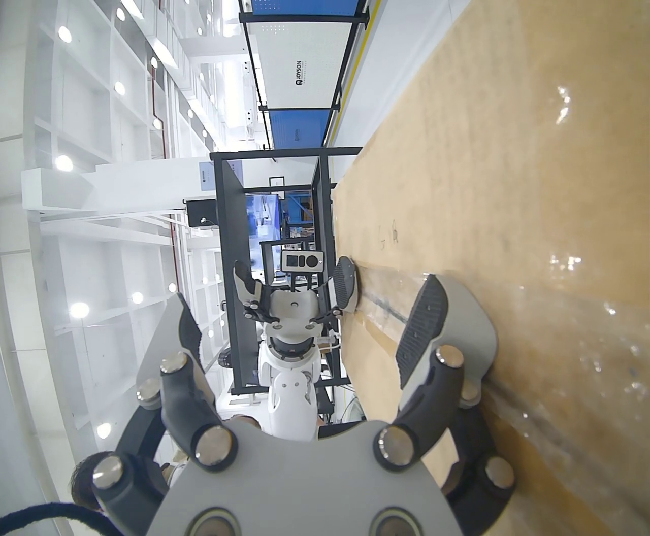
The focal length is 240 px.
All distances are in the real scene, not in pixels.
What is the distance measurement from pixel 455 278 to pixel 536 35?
0.07m

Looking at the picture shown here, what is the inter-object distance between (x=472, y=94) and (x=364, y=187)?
0.12m

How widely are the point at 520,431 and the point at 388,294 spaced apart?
104 mm

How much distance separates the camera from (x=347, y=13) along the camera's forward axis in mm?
1760

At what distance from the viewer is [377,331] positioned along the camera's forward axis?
19.4 centimetres

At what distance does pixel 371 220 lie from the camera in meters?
0.18

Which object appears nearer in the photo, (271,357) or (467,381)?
(467,381)

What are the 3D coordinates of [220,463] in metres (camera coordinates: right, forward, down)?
(-0.020, 0.052, 0.041)

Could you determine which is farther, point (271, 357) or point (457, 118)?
point (271, 357)

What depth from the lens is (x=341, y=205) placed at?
0.900 feet

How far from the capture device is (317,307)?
0.940 ft

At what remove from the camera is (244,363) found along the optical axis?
82.2 cm

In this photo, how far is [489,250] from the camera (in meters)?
0.08

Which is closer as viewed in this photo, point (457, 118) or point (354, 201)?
point (457, 118)

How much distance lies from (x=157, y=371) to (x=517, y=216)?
12.2 cm

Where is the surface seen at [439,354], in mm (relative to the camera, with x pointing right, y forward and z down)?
(37, 72, 24)

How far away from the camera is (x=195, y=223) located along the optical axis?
3.40 metres
